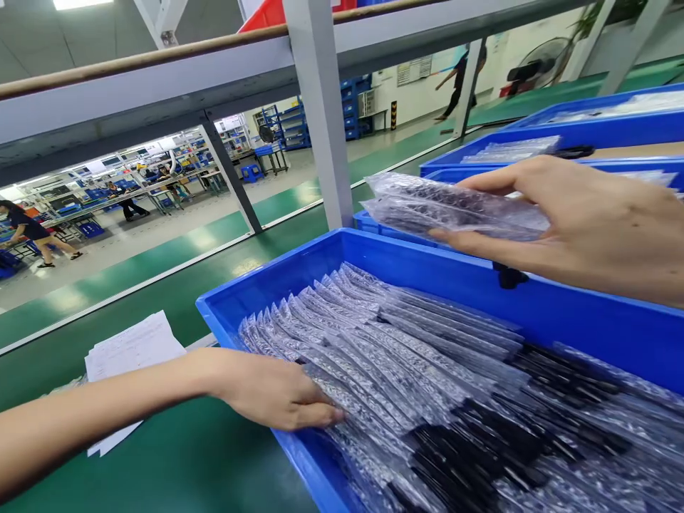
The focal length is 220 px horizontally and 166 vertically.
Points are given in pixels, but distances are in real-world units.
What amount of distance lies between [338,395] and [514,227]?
0.29 m

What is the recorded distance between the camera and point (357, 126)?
652.3 cm

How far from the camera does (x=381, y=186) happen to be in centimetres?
19.9

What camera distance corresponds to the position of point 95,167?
308.5 centimetres

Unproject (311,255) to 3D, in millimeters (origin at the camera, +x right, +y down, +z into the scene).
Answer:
(-59, -2, 475)

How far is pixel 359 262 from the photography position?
53.4 cm

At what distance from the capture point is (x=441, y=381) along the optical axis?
0.34m

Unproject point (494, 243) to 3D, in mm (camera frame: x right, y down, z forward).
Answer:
(97, -13, 221)

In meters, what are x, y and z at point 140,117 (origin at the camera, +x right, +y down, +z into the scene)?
(-0.422, -0.428, 0.368)

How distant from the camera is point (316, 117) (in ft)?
1.24

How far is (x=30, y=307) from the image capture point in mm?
666

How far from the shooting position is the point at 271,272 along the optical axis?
1.377 feet

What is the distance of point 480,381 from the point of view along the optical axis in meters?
0.34

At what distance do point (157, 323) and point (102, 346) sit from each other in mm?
172
